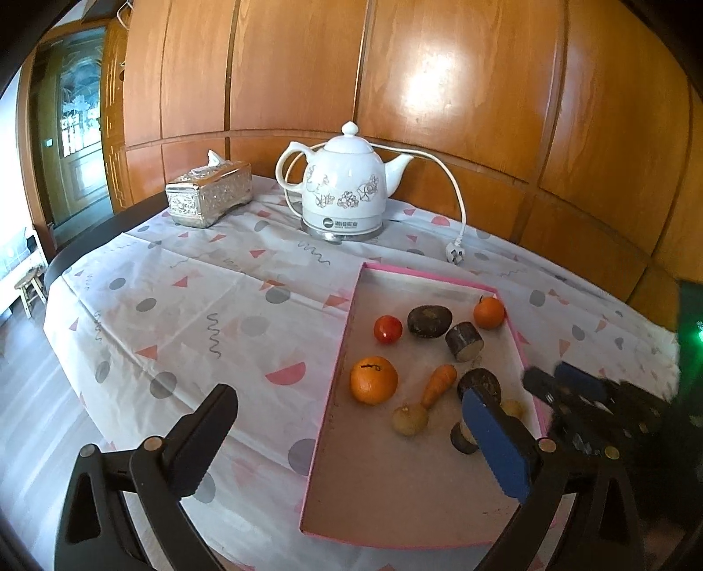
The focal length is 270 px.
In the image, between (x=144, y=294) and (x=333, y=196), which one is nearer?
(x=144, y=294)

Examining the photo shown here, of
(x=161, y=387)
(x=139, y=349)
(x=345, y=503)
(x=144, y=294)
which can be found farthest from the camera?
(x=144, y=294)

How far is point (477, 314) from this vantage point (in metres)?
0.29

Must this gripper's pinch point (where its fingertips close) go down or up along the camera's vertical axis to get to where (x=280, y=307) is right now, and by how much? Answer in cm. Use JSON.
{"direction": "up", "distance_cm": 3.1}

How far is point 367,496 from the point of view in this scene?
15.6 cm

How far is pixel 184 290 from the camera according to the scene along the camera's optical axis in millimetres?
313

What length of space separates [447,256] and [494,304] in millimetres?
165

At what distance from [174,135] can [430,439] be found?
1052mm

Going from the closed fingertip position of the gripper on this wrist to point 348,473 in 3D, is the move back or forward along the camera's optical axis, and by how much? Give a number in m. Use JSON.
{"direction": "forward", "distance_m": 0.038}

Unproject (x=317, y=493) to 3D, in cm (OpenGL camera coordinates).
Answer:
(-2.2, -13.2, -15.5)

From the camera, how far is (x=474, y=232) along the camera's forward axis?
477 mm

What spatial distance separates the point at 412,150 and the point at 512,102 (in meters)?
0.23

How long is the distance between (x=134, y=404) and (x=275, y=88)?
0.67 m

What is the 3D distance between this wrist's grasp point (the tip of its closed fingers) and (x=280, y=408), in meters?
0.11

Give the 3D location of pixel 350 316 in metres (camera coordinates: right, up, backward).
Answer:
(0.001, -0.011, -0.273)

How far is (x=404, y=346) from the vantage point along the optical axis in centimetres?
27.1

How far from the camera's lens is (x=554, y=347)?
0.30 m

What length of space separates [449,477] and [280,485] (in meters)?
0.13

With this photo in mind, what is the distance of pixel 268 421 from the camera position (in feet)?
0.64

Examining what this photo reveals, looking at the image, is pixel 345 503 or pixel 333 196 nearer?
pixel 345 503

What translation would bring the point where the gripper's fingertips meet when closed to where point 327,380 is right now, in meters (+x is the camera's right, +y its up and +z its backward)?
(-0.020, -0.033, -0.105)

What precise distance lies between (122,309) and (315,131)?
20.78 inches

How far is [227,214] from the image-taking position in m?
0.50

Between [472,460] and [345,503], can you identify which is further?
[472,460]

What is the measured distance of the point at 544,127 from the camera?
1.061 feet

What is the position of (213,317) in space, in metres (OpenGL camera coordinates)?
(-0.155, -0.015, -0.280)

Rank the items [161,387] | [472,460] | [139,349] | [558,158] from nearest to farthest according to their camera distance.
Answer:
[472,460]
[161,387]
[139,349]
[558,158]
